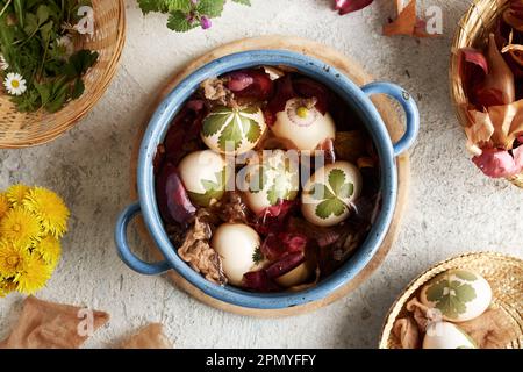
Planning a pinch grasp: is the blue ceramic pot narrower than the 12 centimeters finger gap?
Nope
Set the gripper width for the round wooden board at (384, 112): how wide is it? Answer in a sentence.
Side to side, the width of the round wooden board at (384, 112) is about 23.9 centimeters.
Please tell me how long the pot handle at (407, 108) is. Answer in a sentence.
The true length of the pot handle at (407, 108), not its pixel size, is 5.4 centimeters.
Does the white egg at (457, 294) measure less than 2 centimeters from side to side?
Nope
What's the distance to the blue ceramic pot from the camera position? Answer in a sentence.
Relative to the camera, the blue ceramic pot sits at a depth of 83.0 centimeters.
